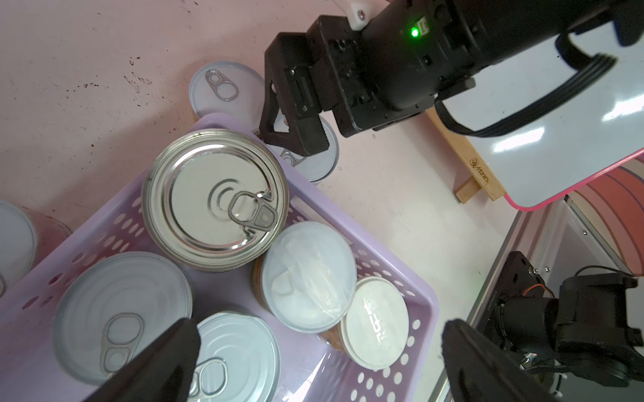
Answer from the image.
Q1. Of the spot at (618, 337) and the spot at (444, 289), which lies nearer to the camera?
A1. The spot at (618, 337) sits closer.

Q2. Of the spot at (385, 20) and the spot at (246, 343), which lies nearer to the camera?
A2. The spot at (385, 20) sits closer.

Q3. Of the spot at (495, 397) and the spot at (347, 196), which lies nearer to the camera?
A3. The spot at (495, 397) sits closer.

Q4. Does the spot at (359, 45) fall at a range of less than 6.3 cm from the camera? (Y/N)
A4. N

